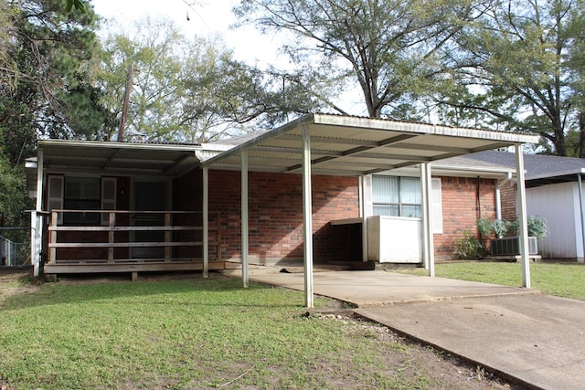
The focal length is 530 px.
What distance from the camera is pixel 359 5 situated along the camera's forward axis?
84.4 feet

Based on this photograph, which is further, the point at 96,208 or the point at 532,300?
the point at 96,208

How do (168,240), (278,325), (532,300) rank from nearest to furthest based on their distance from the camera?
(278,325) → (532,300) → (168,240)

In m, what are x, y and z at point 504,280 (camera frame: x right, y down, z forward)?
(4.02, 1.63, 10.16)

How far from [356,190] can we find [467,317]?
26.1 feet

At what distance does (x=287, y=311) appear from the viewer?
272 inches

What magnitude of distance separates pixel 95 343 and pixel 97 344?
0.05m

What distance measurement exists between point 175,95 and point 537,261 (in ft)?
86.2

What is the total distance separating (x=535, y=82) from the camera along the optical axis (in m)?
27.3

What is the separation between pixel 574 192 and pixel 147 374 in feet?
50.6

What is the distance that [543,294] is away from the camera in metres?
8.52

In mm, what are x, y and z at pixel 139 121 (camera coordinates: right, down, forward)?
(-9878, -4718, 34500)

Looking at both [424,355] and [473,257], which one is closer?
[424,355]

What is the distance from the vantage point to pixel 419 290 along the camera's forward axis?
329 inches

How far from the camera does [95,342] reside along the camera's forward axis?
18.3ft

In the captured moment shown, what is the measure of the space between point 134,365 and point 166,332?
1.12 metres

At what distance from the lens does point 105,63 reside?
32.8 metres

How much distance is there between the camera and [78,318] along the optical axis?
22.0ft

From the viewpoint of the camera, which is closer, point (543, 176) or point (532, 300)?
point (532, 300)

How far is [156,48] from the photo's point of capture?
35438mm

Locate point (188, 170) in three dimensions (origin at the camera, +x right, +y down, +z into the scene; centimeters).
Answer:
(-265, -63, 1365)

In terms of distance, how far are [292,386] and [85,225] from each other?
432 inches

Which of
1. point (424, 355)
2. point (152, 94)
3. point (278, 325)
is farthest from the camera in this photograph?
point (152, 94)
